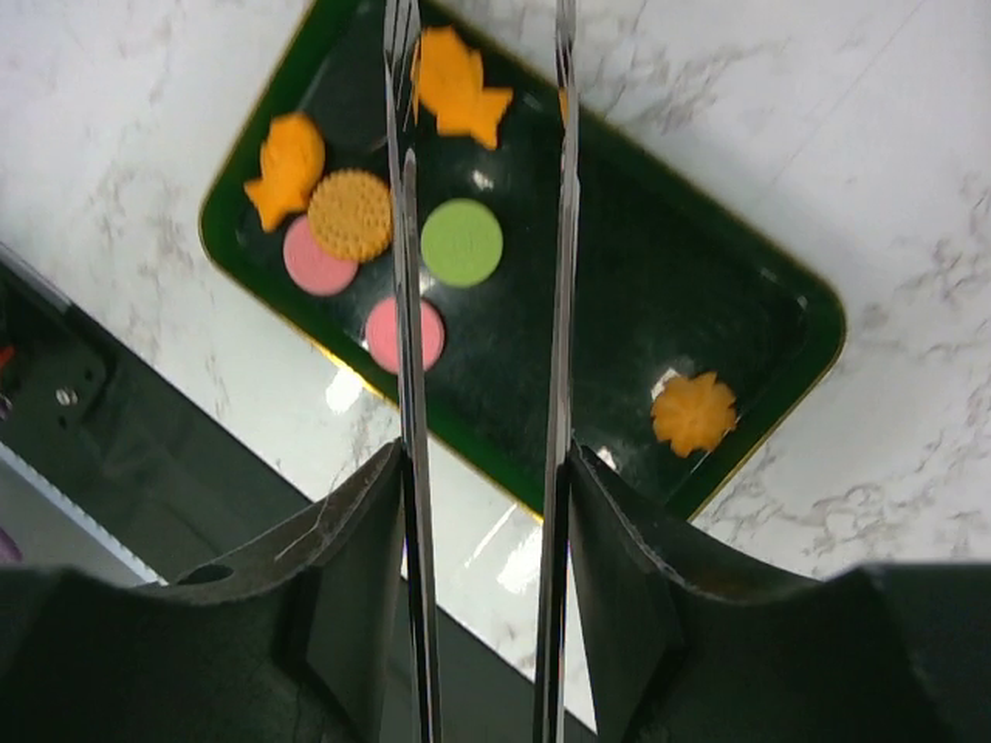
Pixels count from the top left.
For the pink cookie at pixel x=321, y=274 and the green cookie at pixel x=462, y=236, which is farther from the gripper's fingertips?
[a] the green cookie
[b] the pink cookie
[b] the pink cookie
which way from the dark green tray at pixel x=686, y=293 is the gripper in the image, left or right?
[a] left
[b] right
[a] left
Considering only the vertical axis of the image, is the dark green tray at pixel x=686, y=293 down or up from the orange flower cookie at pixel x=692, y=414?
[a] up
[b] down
[a] up
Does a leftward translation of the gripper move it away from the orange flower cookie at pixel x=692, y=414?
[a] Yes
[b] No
[a] Yes
